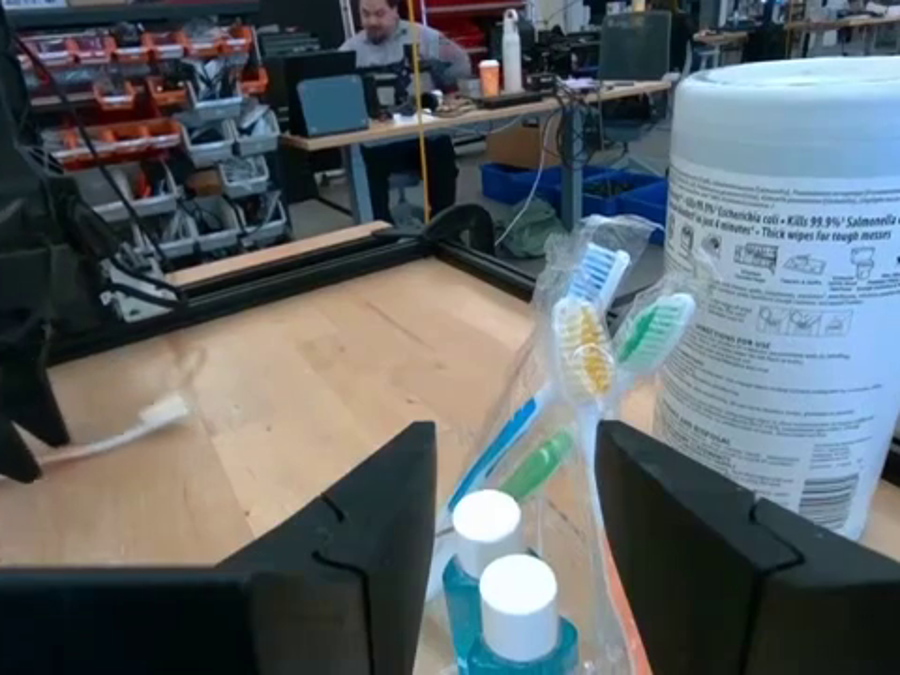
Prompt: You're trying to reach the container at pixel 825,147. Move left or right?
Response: Right

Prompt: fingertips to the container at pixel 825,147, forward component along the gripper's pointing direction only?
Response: Around 11.2 cm

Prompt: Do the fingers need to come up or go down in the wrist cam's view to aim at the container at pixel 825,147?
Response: Up

